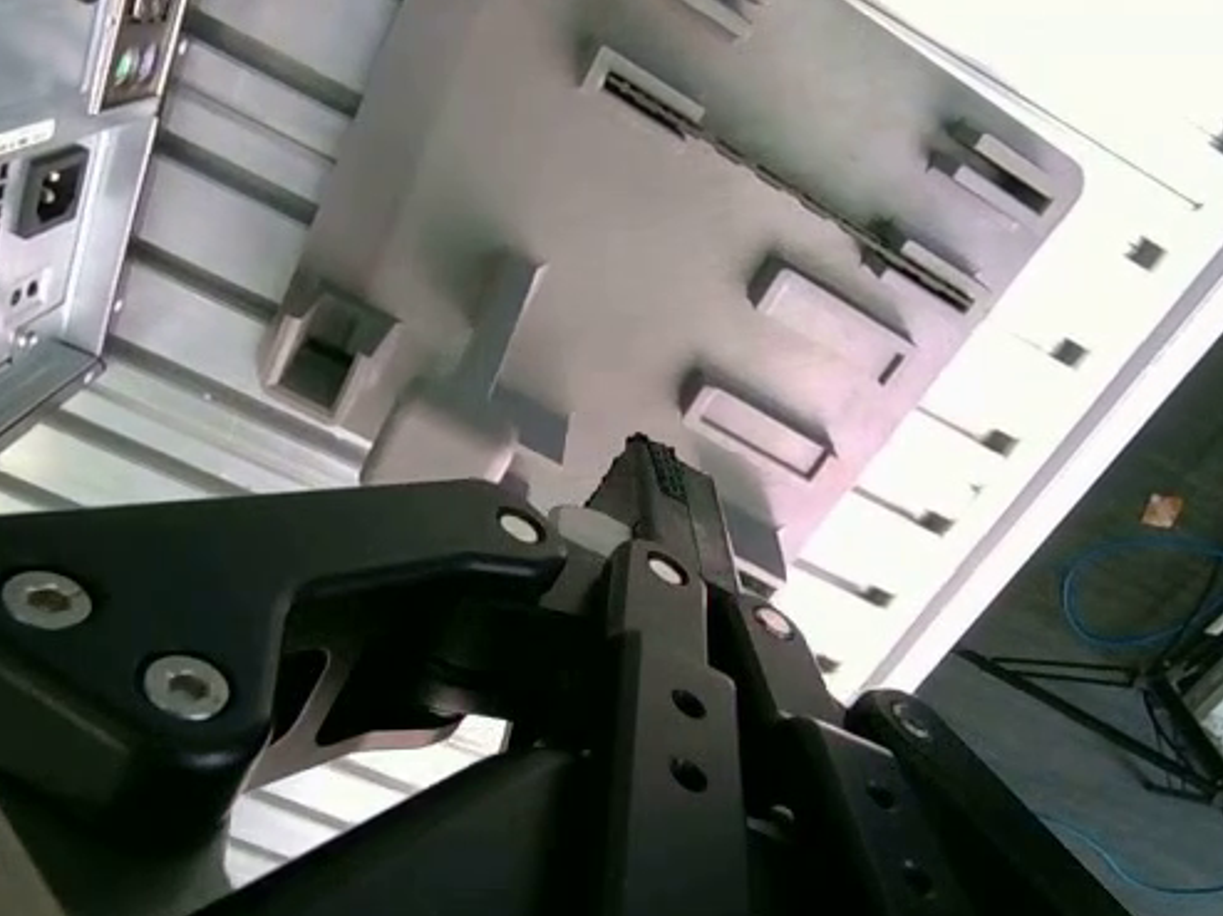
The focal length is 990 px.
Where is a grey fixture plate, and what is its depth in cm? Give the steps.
Location: (480, 155)
Edges: (359, 117), (956, 349)
Size in pixels = √((956 - 359)² + (349 - 117)²) = 640 px
Real size ≈ 21.6 cm
Distance from the camera = focal length × real size / size in pixels = 990 × 21.6 / 640 = 33.4 cm
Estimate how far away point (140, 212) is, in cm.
34.0
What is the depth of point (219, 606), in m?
0.084
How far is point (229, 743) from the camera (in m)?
0.073
